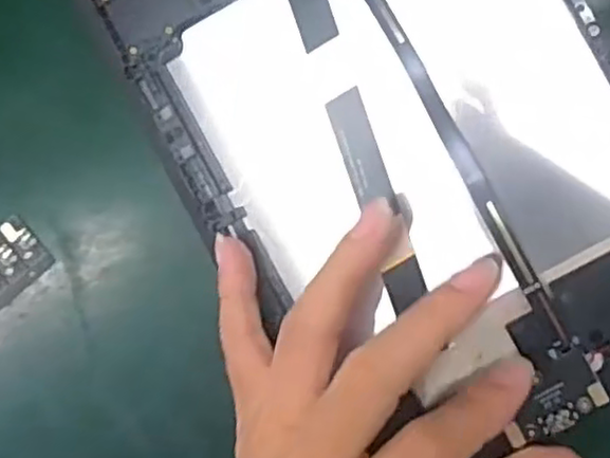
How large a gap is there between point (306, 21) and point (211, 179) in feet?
0.209

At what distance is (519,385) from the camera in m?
0.216

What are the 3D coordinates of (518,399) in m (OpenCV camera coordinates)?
(0.064, 0.051, 0.215)

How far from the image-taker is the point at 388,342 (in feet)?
0.680

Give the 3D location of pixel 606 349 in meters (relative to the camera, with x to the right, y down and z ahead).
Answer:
(0.101, 0.041, 0.234)

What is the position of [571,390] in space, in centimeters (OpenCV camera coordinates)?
(8.9, 5.4, 23.8)

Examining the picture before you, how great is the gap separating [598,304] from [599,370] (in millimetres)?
23

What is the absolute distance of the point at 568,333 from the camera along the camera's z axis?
9.27 inches

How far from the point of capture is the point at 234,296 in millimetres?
246

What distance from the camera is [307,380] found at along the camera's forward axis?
0.726 feet

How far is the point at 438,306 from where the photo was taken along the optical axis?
0.208 meters

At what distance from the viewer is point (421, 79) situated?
230mm

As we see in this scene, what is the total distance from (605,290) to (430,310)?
0.068 metres

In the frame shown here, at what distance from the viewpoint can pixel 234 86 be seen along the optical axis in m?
0.395

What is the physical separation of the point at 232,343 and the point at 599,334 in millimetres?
122

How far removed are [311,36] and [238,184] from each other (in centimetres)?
17.4

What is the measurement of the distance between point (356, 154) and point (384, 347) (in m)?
0.070

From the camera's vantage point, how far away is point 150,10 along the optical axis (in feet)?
0.829
